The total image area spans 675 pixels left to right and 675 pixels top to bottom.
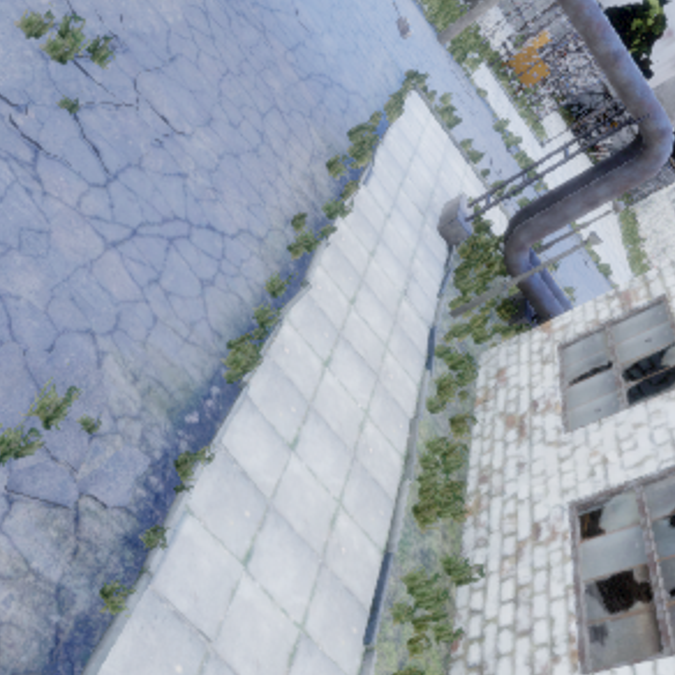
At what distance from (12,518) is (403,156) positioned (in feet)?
50.3

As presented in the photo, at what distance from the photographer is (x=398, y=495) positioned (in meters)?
11.0

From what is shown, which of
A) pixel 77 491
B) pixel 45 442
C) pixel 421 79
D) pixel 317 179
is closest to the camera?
pixel 45 442

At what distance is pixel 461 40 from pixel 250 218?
26.3 m

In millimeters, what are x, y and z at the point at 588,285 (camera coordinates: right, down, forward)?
(9809, -2104, 30659)

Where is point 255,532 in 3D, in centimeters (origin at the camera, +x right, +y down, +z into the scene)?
(-95, 217, 823)

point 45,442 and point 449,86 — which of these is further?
point 449,86

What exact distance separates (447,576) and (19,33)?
9493mm

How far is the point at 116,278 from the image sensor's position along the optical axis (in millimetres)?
8276

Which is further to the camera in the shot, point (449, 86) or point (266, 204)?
point (449, 86)

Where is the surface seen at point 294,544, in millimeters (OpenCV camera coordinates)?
(-542, 2417, 8695)

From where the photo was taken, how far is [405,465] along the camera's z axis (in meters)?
11.7

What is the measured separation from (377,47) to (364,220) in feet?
31.9

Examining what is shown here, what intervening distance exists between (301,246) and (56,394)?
6011 mm

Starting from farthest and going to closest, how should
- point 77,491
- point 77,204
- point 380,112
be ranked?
point 380,112 > point 77,204 > point 77,491

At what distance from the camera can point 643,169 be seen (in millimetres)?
16909

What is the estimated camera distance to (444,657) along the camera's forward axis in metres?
10.2

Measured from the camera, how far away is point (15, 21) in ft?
28.9

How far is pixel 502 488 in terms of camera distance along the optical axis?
1246 cm

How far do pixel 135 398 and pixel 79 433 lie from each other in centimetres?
92

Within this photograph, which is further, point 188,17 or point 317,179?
point 317,179

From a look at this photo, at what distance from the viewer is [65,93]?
9.05m

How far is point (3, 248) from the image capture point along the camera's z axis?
23.3 ft
